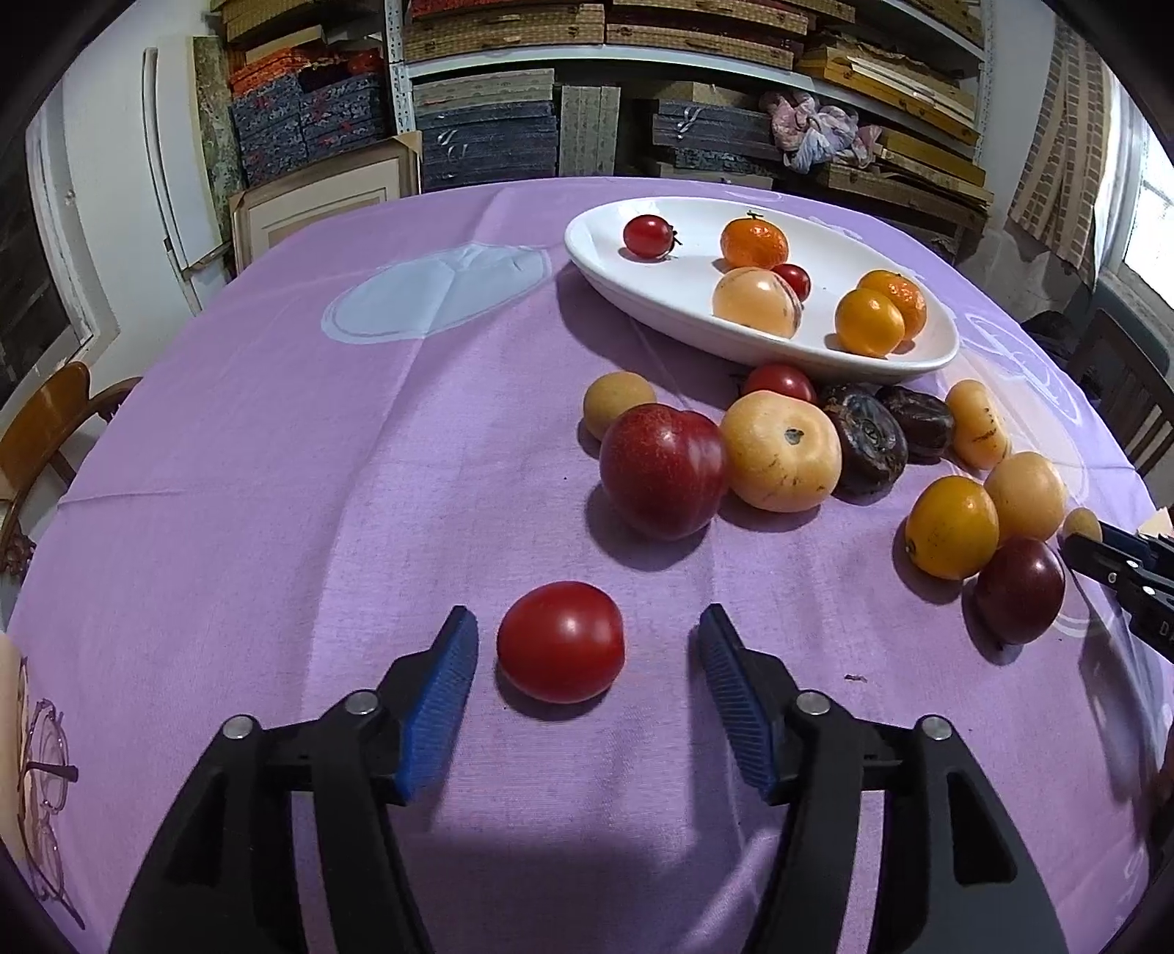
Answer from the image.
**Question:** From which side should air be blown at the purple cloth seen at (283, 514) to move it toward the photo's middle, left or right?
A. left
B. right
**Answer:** A

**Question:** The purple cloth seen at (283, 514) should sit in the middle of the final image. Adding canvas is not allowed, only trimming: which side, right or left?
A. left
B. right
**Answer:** B

